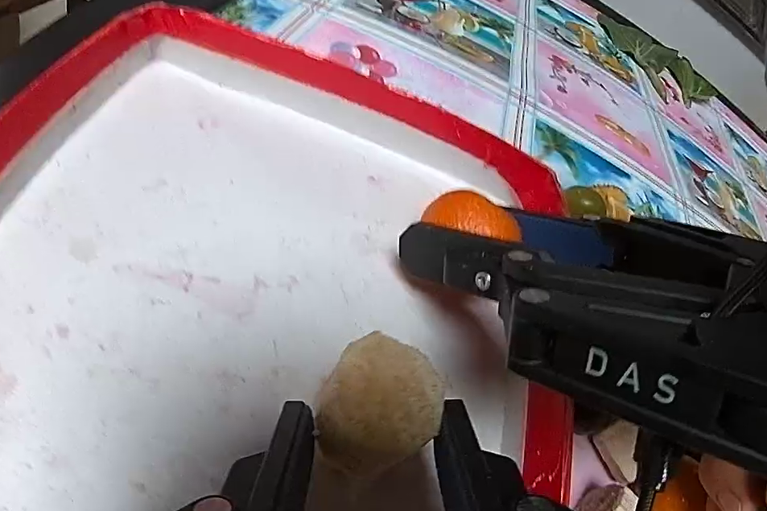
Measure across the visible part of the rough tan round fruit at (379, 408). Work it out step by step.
True size ≈ 3.4 cm
Endpoints: (348, 474), (409, 345)
Size in pixels = √((409 - 348)² + (474 - 345)²) = 143 px
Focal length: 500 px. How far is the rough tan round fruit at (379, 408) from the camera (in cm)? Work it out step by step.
Distance = focal length · true size / size in pixels = 500 · 3.4 / 143 = 11.9 cm
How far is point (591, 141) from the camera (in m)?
0.30
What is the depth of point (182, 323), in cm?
14.3
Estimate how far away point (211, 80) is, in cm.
20.5
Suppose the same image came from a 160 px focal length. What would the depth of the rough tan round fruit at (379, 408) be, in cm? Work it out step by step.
Distance = focal length · true size / size in pixels = 160 · 3.4 / 143 = 3.8 cm
